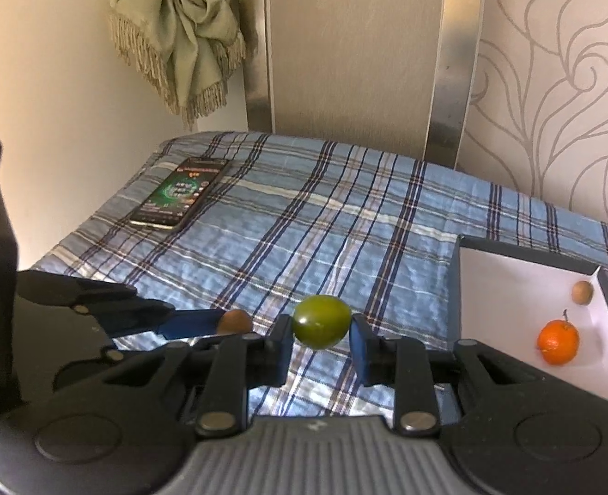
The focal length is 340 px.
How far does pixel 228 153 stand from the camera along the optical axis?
500 mm

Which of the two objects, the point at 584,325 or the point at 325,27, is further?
the point at 325,27

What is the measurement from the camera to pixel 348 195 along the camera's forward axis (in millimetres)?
409

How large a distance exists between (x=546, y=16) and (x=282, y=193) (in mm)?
474

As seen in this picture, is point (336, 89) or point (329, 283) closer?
point (329, 283)

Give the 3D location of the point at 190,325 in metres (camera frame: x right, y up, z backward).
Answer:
(-0.070, -0.048, -0.200)

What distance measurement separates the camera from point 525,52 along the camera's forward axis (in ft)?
1.220

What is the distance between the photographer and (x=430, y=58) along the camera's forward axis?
41.4 cm

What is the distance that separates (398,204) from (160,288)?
11.02 inches

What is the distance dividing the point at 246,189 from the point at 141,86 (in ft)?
0.972

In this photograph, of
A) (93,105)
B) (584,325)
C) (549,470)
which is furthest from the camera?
(93,105)

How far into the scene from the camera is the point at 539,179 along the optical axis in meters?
0.483

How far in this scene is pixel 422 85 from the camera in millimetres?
446

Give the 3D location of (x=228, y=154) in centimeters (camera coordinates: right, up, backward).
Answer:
(-11.6, 14.0, -49.9)

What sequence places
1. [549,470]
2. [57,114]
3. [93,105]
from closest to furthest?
[549,470] → [57,114] → [93,105]

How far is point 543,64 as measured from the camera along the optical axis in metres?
0.368

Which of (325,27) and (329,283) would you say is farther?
(325,27)

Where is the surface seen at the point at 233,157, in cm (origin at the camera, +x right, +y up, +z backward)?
(-10.6, 13.3, -49.2)

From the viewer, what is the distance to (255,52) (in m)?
0.521

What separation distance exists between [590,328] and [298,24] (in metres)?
0.572

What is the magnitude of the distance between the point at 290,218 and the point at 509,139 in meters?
0.391

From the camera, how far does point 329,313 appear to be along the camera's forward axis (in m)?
0.135

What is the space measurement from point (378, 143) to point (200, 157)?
286 mm
